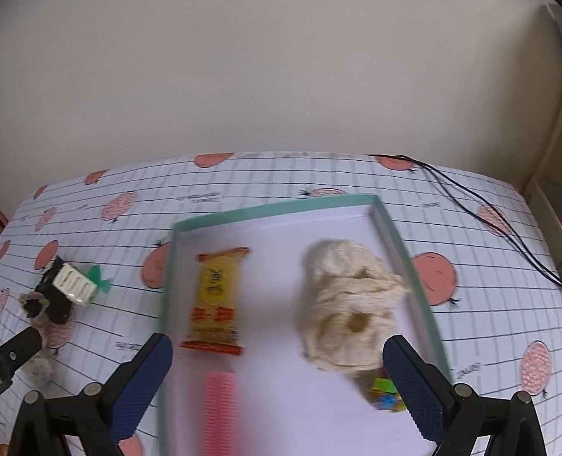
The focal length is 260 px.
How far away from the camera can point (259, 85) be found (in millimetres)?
363

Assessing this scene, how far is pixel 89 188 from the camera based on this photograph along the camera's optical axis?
40.8cm

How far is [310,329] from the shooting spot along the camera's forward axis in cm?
18.7

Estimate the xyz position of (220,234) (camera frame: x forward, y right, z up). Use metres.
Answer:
(0.276, -0.067, -0.006)

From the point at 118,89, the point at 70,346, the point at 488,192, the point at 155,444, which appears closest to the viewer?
the point at 155,444

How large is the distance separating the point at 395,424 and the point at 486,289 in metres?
0.178

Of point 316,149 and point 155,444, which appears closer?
point 155,444

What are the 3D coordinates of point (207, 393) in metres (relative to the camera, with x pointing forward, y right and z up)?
(0.154, -0.055, -0.122)

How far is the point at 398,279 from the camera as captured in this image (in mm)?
193

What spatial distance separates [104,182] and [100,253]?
201 millimetres

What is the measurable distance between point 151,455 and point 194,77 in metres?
0.503

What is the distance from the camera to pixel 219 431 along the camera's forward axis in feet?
0.438

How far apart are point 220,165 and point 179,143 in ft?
0.467

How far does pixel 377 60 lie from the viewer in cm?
30.2

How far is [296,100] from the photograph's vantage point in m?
0.375

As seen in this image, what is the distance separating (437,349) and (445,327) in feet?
0.143

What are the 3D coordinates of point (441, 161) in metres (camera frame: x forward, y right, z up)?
(0.399, 0.299, 0.134)

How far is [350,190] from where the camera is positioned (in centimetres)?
32.0

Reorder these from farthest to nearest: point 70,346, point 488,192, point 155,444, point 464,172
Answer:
point 464,172 > point 488,192 > point 70,346 > point 155,444

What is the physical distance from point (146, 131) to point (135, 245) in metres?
0.274

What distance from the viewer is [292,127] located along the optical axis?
0.412 metres

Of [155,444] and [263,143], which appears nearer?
[155,444]
